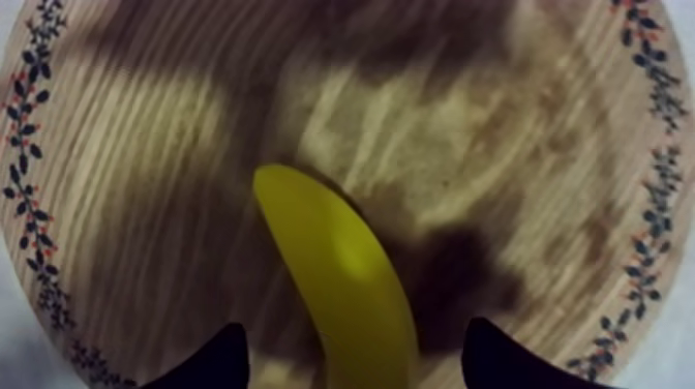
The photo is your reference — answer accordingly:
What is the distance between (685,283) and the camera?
14.8 centimetres

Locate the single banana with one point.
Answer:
[341, 280]

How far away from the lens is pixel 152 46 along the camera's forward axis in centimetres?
12.9

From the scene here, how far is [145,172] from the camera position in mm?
142

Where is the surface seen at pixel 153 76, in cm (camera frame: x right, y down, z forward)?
(-7.2, -4.6, 13.2)

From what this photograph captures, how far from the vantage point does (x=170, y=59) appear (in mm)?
131

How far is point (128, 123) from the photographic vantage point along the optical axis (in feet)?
0.449

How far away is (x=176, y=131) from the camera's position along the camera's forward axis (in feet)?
0.453

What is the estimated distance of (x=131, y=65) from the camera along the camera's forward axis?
131 mm

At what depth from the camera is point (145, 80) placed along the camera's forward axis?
132mm
